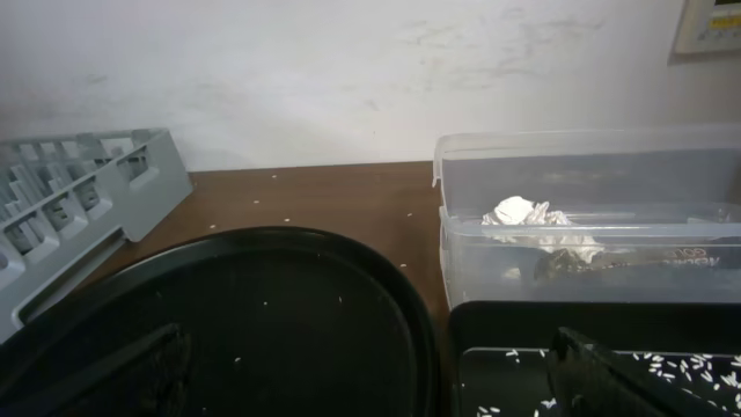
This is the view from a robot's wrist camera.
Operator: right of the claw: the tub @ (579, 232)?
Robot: yes
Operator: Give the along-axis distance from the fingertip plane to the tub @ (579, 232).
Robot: ~14.7 cm
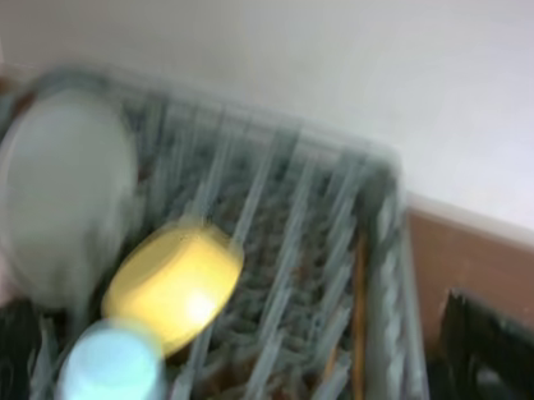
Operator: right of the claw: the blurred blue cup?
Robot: no
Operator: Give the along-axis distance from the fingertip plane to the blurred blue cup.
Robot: ~10.3 cm
